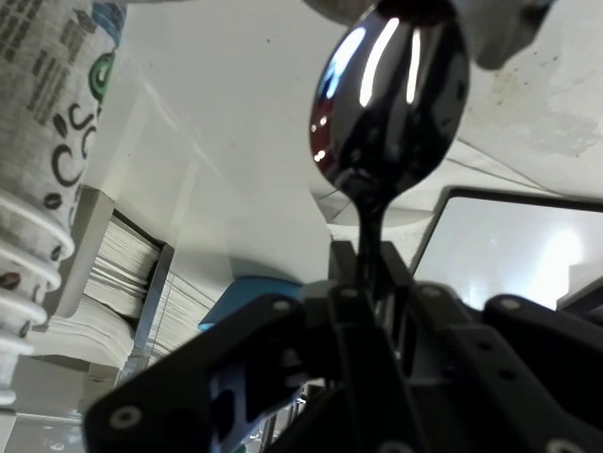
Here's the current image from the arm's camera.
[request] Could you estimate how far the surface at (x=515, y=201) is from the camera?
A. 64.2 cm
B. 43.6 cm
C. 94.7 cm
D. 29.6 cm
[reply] D
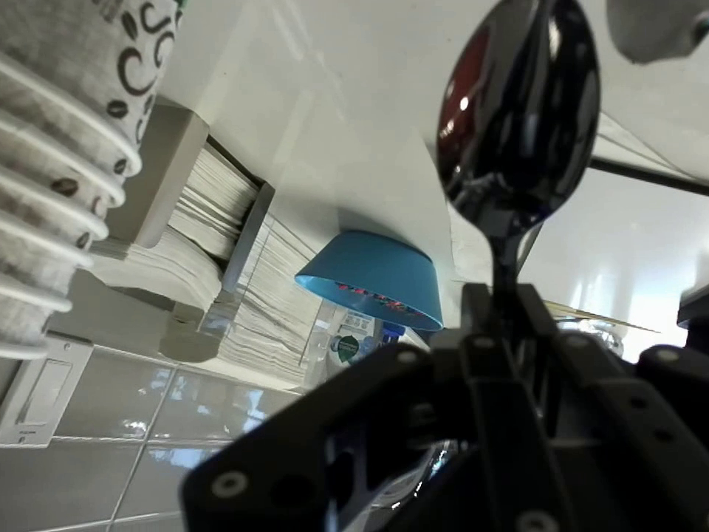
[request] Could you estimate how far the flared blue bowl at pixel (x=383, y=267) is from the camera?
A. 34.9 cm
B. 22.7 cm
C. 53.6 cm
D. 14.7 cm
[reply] C
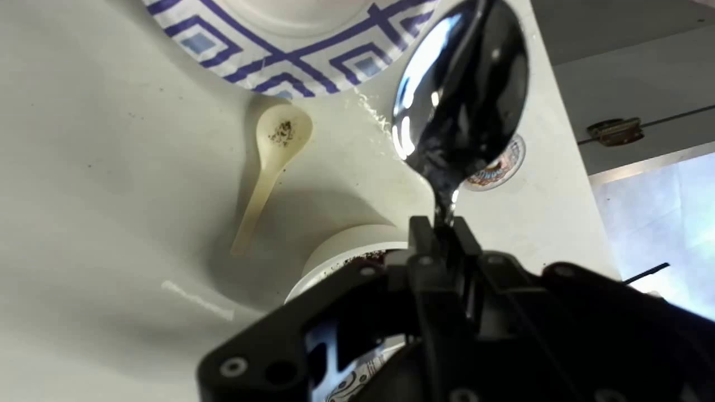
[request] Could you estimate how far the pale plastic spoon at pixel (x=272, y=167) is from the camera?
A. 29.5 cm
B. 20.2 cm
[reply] A
